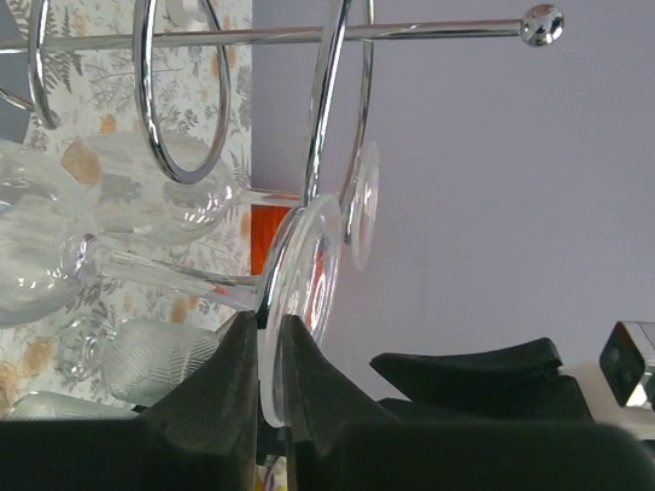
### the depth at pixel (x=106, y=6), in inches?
~16.1 inches

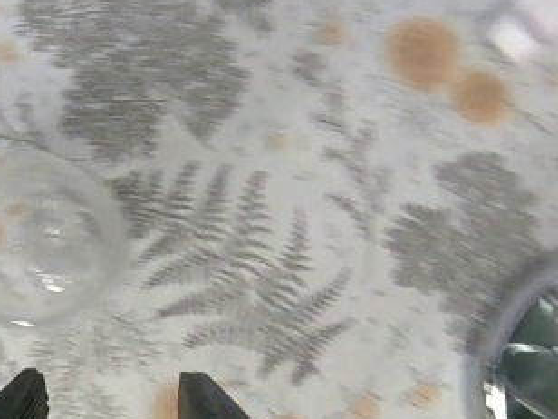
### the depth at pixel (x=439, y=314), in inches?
~18.0 inches

